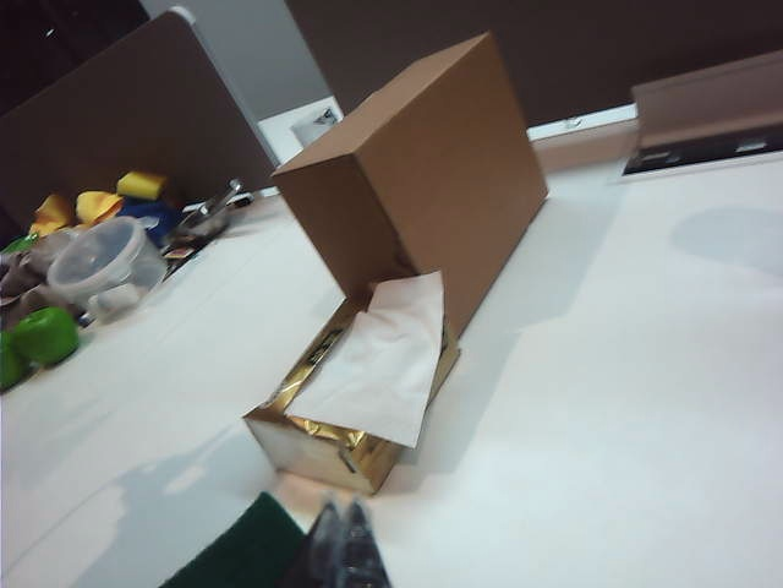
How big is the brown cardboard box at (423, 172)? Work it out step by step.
True span: about 18.5 cm
Edges: (374, 94), (492, 281)
Span in pixels = sqrt((492 - 374)^2 + (281 - 94)^2) = 221 px
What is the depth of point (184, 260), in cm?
93.0
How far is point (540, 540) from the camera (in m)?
0.282
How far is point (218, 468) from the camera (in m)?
0.442
